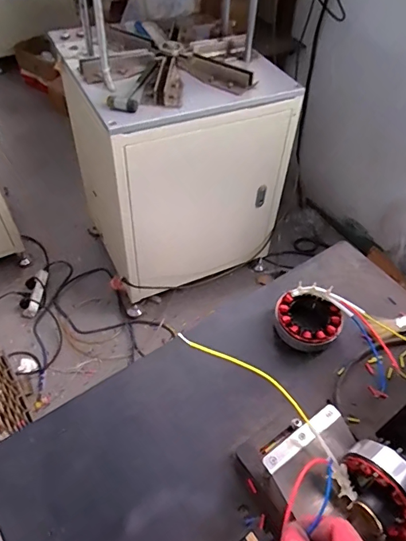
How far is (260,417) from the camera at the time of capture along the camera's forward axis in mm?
518

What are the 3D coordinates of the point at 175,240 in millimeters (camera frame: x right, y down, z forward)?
(-85, -94, 1342)

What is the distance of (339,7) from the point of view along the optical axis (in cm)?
142.8

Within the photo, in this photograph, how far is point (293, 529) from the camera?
339mm

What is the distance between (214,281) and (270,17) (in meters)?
0.938

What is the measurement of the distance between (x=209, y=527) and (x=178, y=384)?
15.7cm

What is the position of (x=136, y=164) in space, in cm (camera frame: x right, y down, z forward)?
(-16.8, -26.8, 107.5)

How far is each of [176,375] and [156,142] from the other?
689mm

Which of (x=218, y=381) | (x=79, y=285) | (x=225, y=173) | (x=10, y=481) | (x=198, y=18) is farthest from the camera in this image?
(x=79, y=285)

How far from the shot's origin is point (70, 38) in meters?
1.308

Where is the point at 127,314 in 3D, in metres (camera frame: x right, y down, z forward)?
(-0.267, 0.156, 1.529)

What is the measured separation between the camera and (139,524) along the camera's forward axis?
45.2 cm

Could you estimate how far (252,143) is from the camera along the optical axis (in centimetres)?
119.3

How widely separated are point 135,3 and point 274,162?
2.736ft

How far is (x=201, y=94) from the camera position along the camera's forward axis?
3.617 ft

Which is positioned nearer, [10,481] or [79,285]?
[10,481]

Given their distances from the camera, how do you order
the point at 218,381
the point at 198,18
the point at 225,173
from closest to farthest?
the point at 218,381 → the point at 225,173 → the point at 198,18

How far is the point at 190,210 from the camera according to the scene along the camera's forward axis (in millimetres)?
1279

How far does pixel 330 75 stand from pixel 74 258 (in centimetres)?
125.0

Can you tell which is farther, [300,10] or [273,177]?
[300,10]

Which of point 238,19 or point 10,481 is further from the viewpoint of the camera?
point 238,19

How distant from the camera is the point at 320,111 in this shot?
70.07 inches

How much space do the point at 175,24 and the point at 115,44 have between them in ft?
0.650
